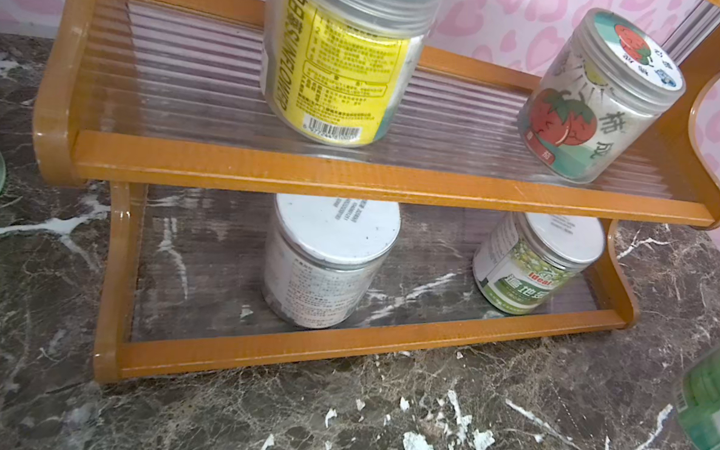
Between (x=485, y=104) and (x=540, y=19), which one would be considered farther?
(x=540, y=19)

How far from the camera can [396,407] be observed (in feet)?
1.076

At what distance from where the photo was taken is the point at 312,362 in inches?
13.13

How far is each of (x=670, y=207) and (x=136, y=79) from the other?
0.391 metres

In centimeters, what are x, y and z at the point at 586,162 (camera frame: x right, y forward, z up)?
(16.9, 28.1, 4.4)

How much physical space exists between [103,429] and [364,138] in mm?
234

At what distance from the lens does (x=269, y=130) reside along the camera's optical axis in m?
0.237

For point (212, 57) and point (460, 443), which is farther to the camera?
point (460, 443)

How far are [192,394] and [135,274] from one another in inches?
3.62

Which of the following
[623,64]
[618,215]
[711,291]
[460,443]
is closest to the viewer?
[623,64]

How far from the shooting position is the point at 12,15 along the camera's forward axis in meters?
0.453

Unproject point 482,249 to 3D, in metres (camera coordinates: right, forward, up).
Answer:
(0.124, 0.391, -0.023)

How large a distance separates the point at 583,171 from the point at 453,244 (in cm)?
17.0

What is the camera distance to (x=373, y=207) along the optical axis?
0.281 meters

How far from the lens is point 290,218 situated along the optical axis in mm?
259

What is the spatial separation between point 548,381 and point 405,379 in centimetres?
15.2

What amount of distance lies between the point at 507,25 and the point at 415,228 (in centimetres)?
34.5

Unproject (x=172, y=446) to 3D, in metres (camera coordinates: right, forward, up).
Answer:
(-0.117, 0.284, -0.135)

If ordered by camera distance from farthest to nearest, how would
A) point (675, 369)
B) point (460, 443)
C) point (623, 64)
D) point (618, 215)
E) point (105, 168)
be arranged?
point (675, 369), point (460, 443), point (618, 215), point (623, 64), point (105, 168)

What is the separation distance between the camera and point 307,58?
0.210 meters

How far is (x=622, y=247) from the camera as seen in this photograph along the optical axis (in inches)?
20.21

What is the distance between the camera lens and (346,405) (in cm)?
32.1

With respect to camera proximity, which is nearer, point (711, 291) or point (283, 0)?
point (283, 0)
